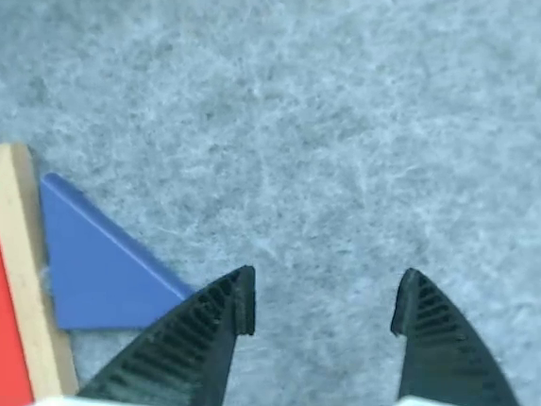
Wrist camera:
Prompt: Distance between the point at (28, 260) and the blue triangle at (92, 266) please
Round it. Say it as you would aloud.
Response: two centimetres

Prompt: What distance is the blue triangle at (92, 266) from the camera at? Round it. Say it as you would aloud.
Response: thirteen centimetres

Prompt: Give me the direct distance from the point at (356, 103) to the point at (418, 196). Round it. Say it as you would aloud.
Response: three centimetres

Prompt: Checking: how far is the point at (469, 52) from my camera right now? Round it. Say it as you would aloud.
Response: twelve centimetres

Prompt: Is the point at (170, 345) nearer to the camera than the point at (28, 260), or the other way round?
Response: the point at (170, 345)

